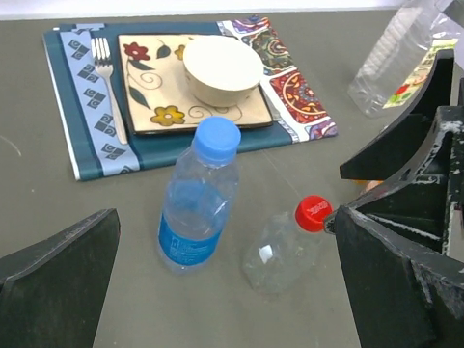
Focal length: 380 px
If a banner gradually covered the image from the bottom up, which of the bottle located at (202, 189) or the blue cap located at (216, 136) would be hidden first?
a: the blue cap
b: the bottle
b

A person faces the camera. To push the red cap located at (313, 210) toward the blue cap located at (216, 136), which way should they slide it, their left or right?
a: right
b: left
a

Is a rightward sweep from the image centre the one that risks meeting the red cap located at (313, 210)?
a: yes
b: no
a

